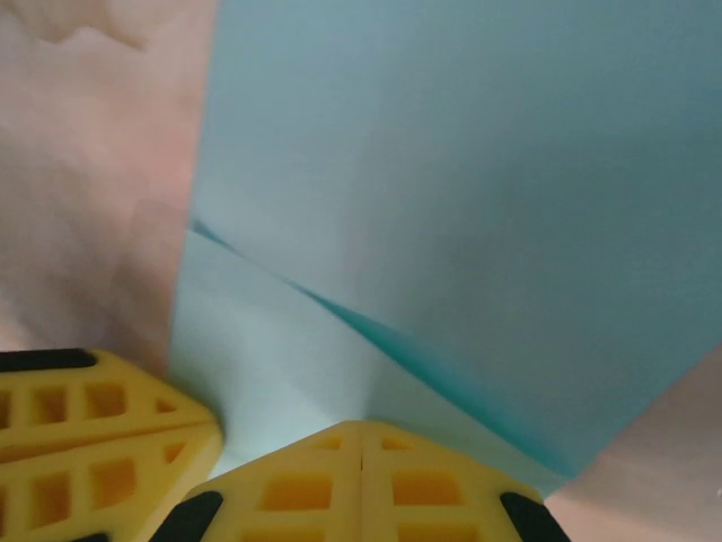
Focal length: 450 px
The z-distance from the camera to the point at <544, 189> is 6.7 cm.
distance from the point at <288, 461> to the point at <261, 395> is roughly 4.5 cm
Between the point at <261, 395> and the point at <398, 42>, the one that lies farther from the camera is the point at <261, 395>.
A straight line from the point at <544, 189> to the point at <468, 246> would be 1.5 cm long.
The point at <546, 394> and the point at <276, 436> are 7.2 cm apart.
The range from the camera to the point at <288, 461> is 7.3 cm.
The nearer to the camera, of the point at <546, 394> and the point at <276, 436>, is the point at <546, 394>.
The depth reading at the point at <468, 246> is 7.6 cm.
